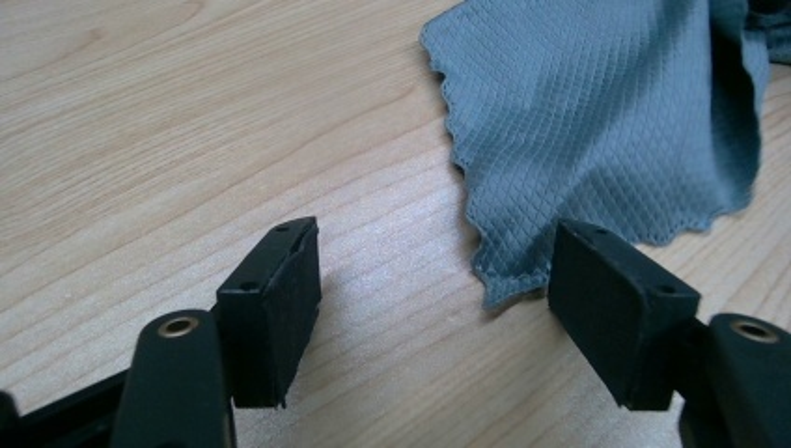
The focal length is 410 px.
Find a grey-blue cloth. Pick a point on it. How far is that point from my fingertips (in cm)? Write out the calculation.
Where the fingertips would meet: at (430, 251), depth ≈ 11.4 cm
Grey-blue cloth: at (597, 131), depth ≈ 10.5 cm
Forward = object depth - fingertip depth = 10.5 - 11.4 = -0.9 cm
Right of the fingertips ≈ 4.3 cm
Down from the fingertips ≈ -3.2 cm
Total distance = √(forward² + right² + down²) = √((-0.9)² + 4.3² + (-3.2)²) = 5.4 cm
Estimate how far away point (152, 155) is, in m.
0.13
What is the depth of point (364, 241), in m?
0.12
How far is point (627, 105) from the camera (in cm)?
10.8
